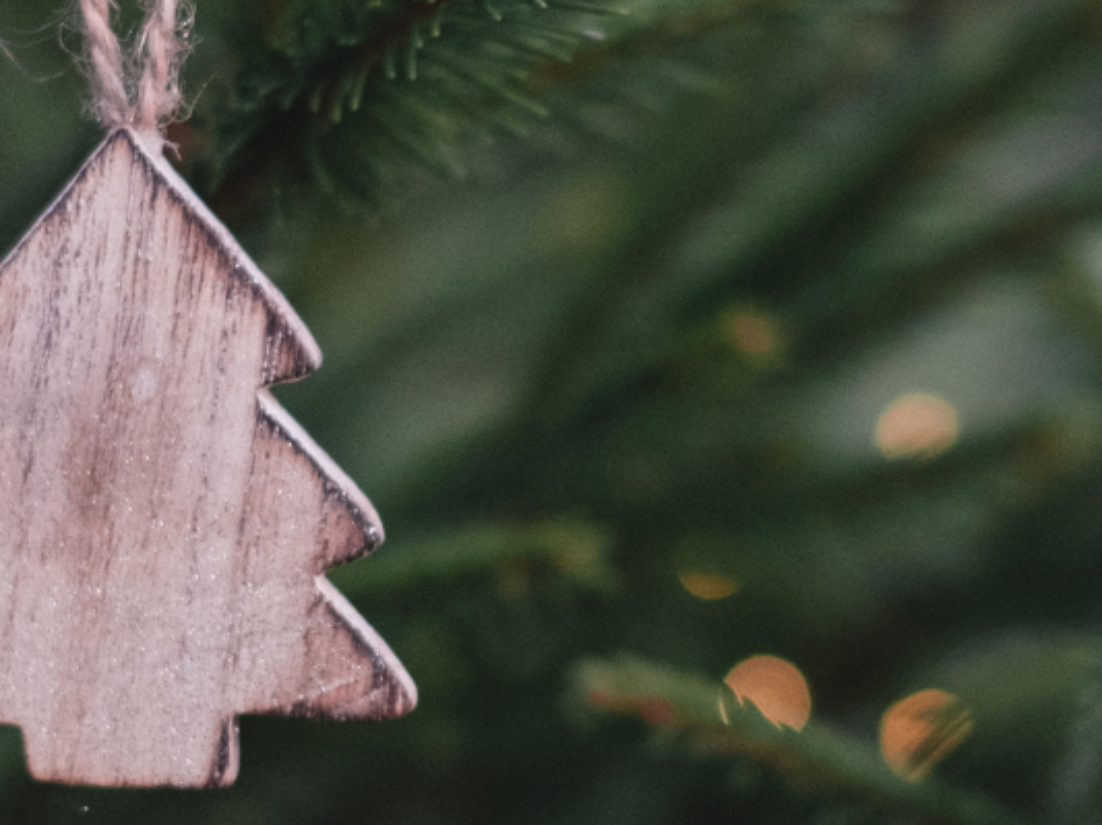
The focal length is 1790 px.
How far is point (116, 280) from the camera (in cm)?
21.7
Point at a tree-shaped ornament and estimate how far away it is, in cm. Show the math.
Pixel: (127, 507)
Edges: (127, 784), (131, 137)
Size in the image = √((131 - 127)² + (784 - 137)²) = 647 px
Real size ≈ 7.9 cm
Depth = focal length · real size / size in the image = 1790 · 7.9 / 647 = 21.9 cm
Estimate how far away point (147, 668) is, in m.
0.221
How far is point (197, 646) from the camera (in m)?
0.220
